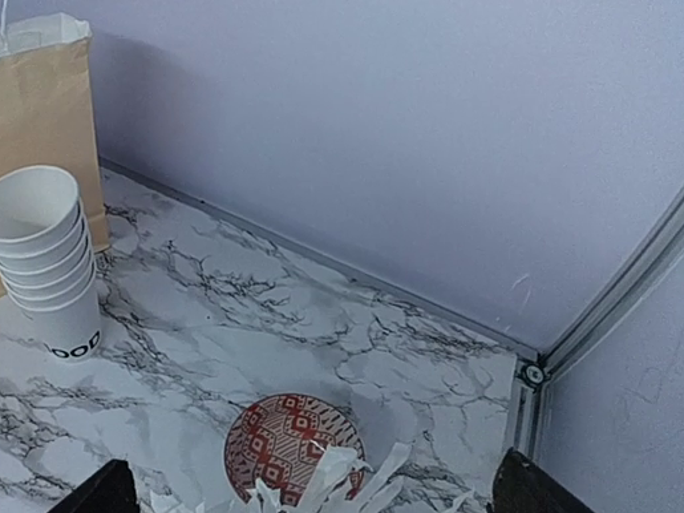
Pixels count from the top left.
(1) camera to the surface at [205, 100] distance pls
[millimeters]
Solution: 526mm
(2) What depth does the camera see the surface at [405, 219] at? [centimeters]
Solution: 54.0cm
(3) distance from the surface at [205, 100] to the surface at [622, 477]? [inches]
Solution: 24.1in
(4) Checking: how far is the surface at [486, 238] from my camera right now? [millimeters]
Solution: 517mm
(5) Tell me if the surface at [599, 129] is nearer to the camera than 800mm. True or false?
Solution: true
